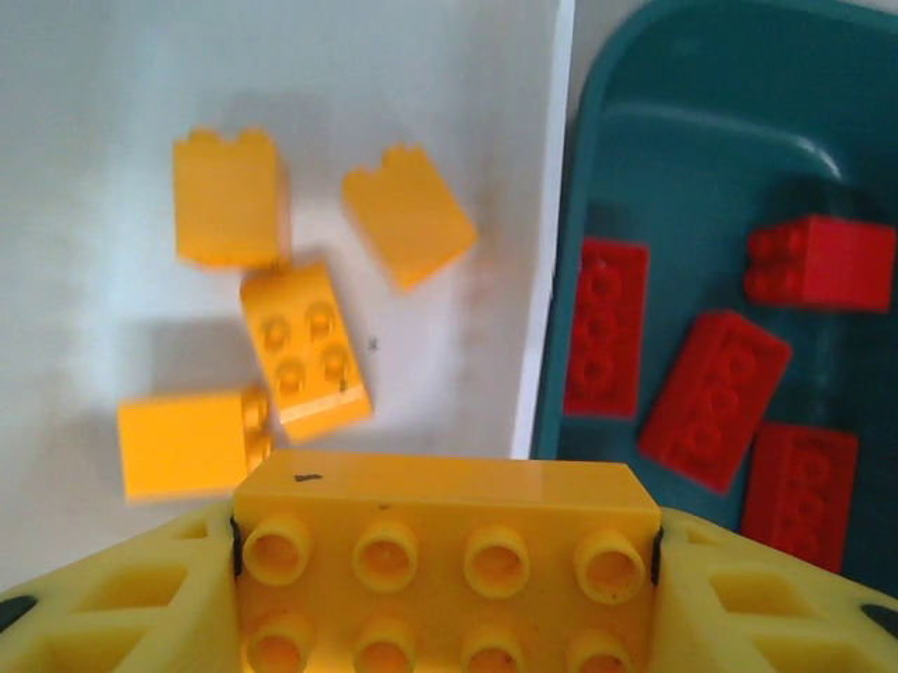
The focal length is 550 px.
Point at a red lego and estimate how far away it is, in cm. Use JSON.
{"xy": [803, 466], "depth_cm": 22.4}
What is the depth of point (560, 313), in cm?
16.1
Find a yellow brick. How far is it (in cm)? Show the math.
Position in the image: (435, 561)
Edges: (244, 561), (651, 561)
Apparent size = 651 - 244 = 407 px
Physical size: about 5.5 cm
Distance = focal length * physical size / apparent size = 550 * 5.5 / 407 = 7.4 cm
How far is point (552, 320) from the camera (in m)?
0.162
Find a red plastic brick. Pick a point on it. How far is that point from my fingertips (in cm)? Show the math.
Where the fingertips would meet: at (444, 542), depth: about 9.4 cm
Red plastic brick: at (719, 389), depth: about 21.5 cm
Forward = object depth - fingertip depth = 21.5 - 9.4 = 12.1 cm
Right of the fingertips: about 10.9 cm
Down from the fingertips: about -1.6 cm
Distance = sqrt(forward^2 + right^2 + down^2) = sqrt(12.1^2 + 10.9^2 + (-1.6)^2) = 16.4 cm
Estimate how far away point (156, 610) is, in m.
0.060
